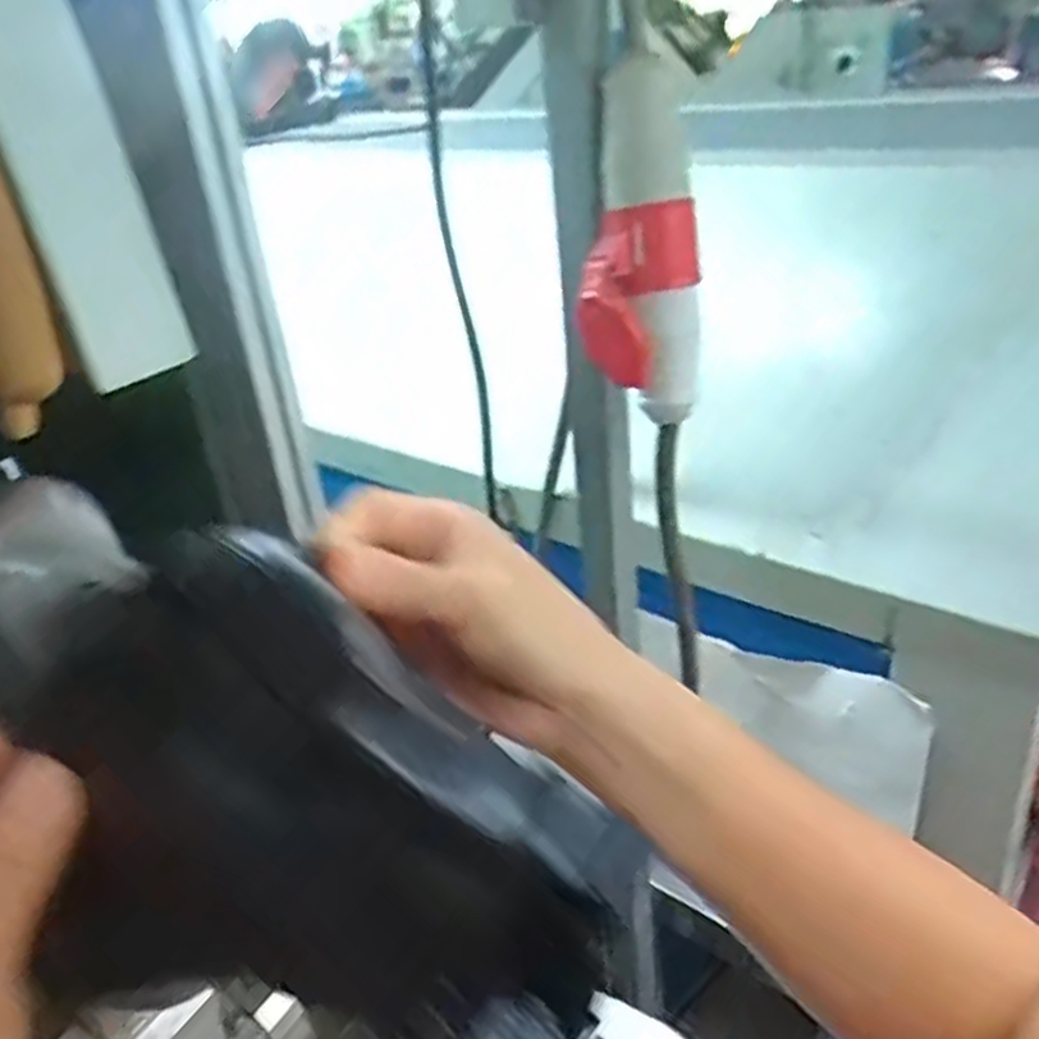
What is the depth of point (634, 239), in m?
0.49
